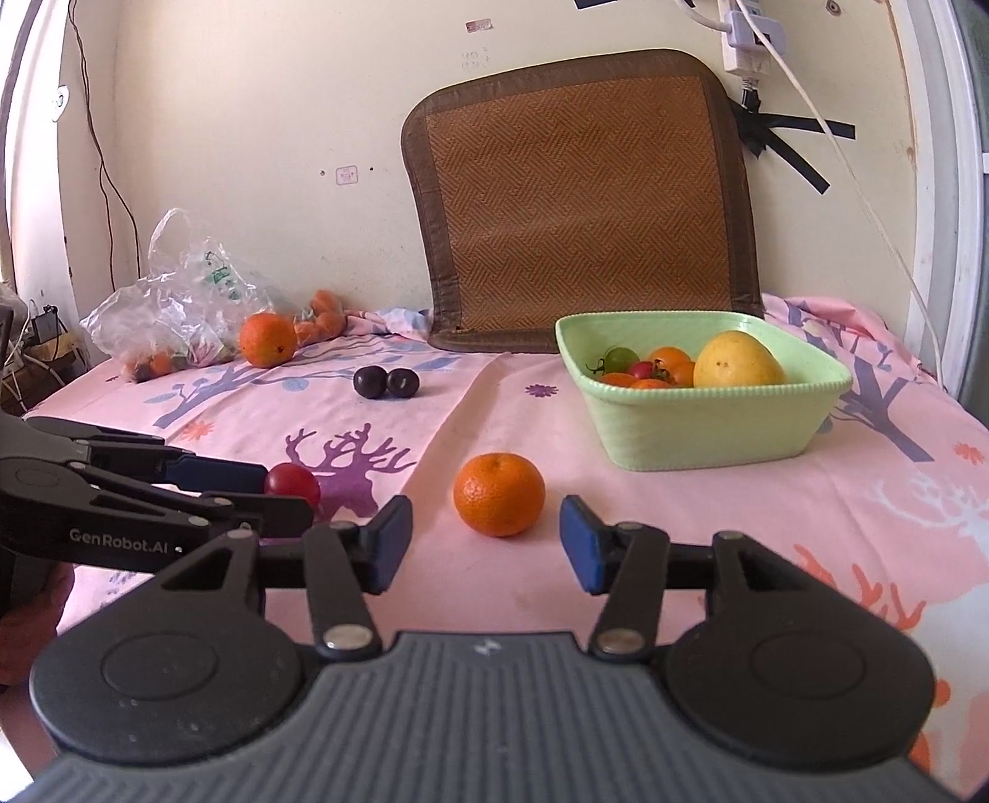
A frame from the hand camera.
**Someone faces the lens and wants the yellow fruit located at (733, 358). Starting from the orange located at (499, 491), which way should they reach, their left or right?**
left

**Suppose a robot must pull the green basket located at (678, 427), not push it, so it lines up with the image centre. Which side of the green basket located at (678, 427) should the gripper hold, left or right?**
left

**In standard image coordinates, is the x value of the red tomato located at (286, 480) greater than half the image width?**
no

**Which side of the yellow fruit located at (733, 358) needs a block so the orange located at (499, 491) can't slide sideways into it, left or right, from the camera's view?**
left

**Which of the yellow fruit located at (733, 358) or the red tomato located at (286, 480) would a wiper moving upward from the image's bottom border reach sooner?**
the red tomato

